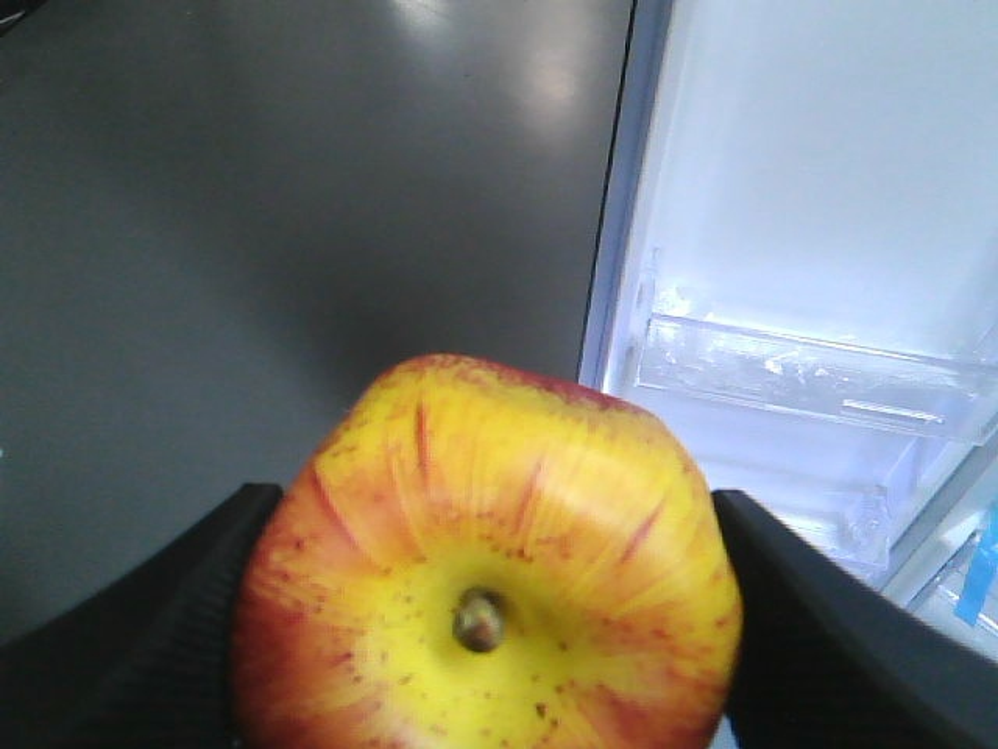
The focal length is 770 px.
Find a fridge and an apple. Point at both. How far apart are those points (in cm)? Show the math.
Fridge: pixel (796, 281), depth ≈ 60.2 cm
Apple: pixel (493, 568), depth ≈ 9.5 cm
Gap across the image ≈ 24.4 cm
Depth gap = 60.2 - 9.5 = 50.7 cm
Distance = √(gap across the image² + depth gap²) = √(24.4² + 50.7²) = 56.3 cm
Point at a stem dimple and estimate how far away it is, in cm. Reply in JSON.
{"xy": [479, 623], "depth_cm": 9.5}
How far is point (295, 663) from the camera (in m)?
0.090
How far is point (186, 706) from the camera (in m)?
0.080
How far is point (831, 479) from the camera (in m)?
0.779
